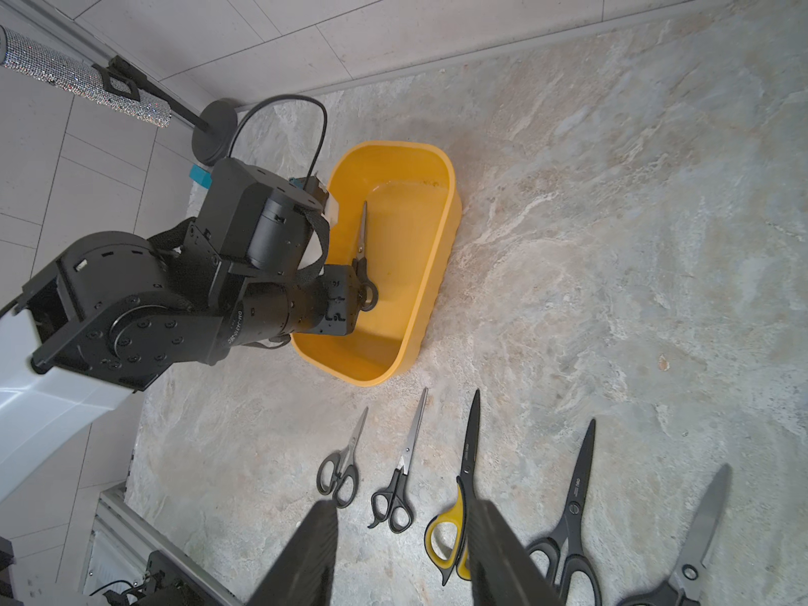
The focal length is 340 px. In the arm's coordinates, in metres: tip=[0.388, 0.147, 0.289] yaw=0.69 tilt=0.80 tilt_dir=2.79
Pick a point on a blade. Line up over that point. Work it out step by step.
Blade: at (583, 465)
Where the gripper would land: (533, 430)
Error right in the picture ≈ 0.042 m
Error up in the picture ≈ -0.027 m
Picture right, in the arm's axes = (cos(yaw), sin(yaw)) = (cos(0.69), sin(0.69)) = (0.771, 0.637)
Picture up, in the arm's axes = (-sin(yaw), cos(yaw)) = (-0.637, 0.771)
Move = error right * picture right + error up * picture up = 0.042 * (0.771, 0.637) + (-0.027) * (-0.637, 0.771) = (0.050, 0.006) m
New position = tip + move = (0.388, 0.147) + (0.050, 0.006) = (0.438, 0.153) m
Distance to move = sqrt(0.050^2 + 0.006^2) = 0.050 m
Lined up before moving (within 0.02 m)? 0.050 >= 0.02, so no
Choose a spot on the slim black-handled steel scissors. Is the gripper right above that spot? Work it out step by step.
Slim black-handled steel scissors: at (343, 457)
Where the gripper would land: (533, 430)
Error right in the picture ≈ -0.233 m
Error up in the picture ≈ -0.042 m
Picture right, in the arm's axes = (cos(yaw), sin(yaw)) = (cos(0.69), sin(0.69)) = (0.771, 0.637)
Picture up, in the arm's axes = (-sin(yaw), cos(yaw)) = (-0.637, 0.771)
Move = error right * picture right + error up * picture up = -0.233 * (0.771, 0.637) + (-0.042) * (-0.637, 0.771) = (-0.153, -0.181) m
New position = tip + move = (0.388, 0.147) + (-0.153, -0.181) = (0.235, -0.034) m
Distance to move = sqrt((-0.153)^2 + (-0.181)^2) = 0.237 m
Lined up (within 0.02 m)? 0.237 >= 0.02, so no
